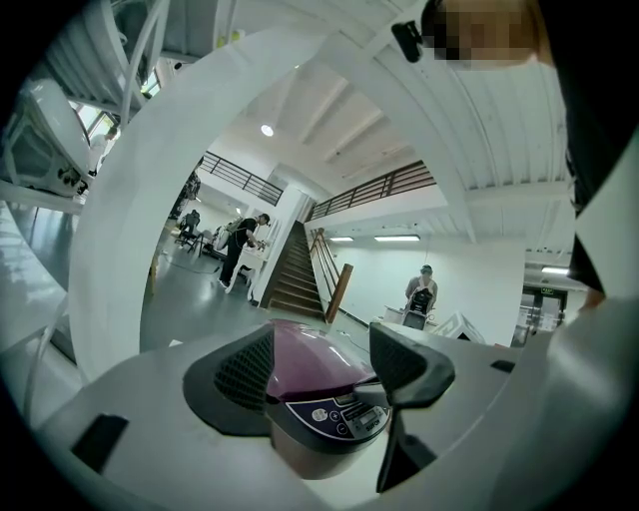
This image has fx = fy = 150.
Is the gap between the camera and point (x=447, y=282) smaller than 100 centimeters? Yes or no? no
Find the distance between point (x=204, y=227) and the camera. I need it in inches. 206.1 inches from the camera.
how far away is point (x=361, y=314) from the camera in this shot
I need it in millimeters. Roughly 3763 millimeters from the viewpoint.
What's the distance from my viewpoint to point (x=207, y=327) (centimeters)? About 118.4 centimeters.
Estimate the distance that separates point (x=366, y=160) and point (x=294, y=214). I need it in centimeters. Estimated: 550.1 centimeters.
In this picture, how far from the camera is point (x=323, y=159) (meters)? Roughly 6.921 meters.
